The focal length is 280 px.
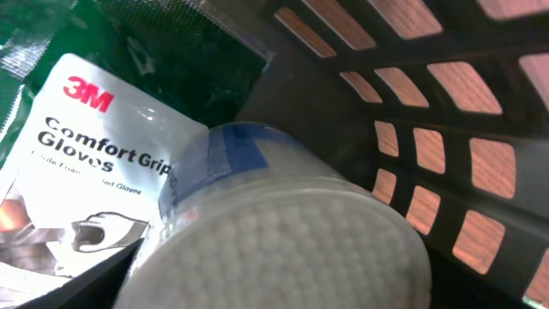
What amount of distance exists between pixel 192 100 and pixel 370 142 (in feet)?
0.29

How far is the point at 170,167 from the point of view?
122mm

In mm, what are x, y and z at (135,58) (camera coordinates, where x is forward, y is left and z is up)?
(107, 54, 37)

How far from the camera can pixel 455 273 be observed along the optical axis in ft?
0.22

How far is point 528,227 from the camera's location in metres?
0.08

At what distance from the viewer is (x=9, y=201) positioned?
106 millimetres

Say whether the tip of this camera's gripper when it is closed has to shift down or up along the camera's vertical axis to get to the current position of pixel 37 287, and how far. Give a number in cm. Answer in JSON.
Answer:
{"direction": "down", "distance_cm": 2.3}

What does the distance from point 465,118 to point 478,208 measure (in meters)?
0.03

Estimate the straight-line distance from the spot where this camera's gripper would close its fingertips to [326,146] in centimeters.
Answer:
6.9

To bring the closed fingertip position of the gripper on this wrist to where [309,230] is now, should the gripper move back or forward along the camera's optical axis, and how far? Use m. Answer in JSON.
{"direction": "back", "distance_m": 0.033}

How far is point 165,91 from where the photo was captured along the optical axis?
0.371ft

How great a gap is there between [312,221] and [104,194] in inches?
3.81

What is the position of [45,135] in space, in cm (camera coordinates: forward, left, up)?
(10.4, 8.7, 0.7)

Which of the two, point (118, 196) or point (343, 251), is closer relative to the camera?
point (343, 251)

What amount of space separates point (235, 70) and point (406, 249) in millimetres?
94

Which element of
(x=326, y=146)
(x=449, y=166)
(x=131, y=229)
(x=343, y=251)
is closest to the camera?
(x=343, y=251)

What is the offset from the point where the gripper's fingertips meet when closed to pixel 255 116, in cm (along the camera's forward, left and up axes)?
(3.6, 0.9, 5.2)

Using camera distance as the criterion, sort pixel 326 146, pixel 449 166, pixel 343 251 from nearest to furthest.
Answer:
pixel 343 251, pixel 449 166, pixel 326 146

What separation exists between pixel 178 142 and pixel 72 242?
0.06 metres

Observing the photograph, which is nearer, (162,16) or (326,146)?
(162,16)

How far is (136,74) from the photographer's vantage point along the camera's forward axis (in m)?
0.11

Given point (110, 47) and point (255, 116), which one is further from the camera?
point (255, 116)

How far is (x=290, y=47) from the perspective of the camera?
0.12 metres

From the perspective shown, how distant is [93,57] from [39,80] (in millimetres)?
20

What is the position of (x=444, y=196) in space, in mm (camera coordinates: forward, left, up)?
(104, -63, -16)

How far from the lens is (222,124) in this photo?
126 millimetres

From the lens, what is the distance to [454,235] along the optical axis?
100mm
